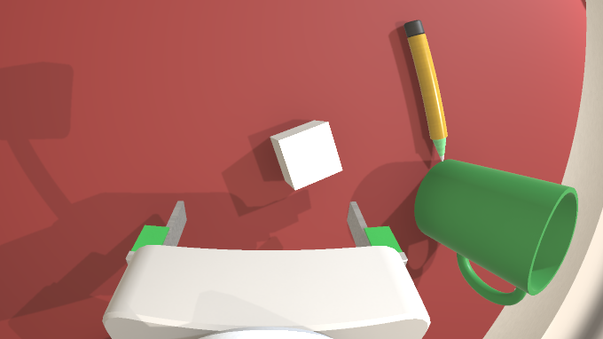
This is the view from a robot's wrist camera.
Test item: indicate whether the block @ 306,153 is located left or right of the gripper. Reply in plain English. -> Confirmed: right.
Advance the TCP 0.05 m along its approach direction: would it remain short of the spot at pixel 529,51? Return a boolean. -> true
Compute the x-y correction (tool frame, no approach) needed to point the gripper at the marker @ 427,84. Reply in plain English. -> You'd go 0.11 m right and 0.07 m up.
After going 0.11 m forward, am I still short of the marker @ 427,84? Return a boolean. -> false
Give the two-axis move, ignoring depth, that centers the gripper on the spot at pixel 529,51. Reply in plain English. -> Roughly 0.29 m right and 0.11 m up.
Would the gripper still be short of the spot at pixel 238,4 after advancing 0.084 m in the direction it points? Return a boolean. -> false
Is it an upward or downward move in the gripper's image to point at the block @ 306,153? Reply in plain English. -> Up, in the image.
